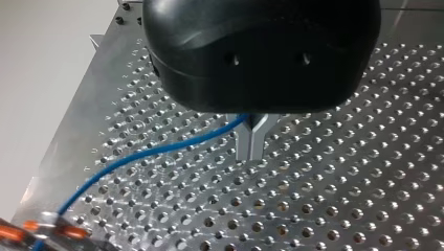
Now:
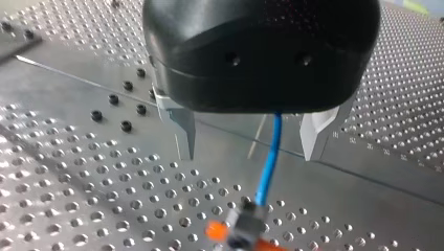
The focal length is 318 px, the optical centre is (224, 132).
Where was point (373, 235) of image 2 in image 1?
out of view
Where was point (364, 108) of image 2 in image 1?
out of view
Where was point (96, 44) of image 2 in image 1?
out of view
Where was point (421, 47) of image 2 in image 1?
out of view
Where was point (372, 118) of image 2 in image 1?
out of view
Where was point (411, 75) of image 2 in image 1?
out of view
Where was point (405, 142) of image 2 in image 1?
out of view
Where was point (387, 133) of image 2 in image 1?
out of view
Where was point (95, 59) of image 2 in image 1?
out of view
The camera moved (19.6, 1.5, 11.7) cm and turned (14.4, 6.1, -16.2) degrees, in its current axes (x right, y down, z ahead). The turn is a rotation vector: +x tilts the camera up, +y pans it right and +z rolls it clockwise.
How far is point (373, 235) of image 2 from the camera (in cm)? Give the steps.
Match in image 1: out of view, so can't triangulate
Estimated depth ~ 27.1 cm
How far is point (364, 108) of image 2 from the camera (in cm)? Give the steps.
Match in image 1: out of view, so can't triangulate
Estimated depth ~ 42.5 cm
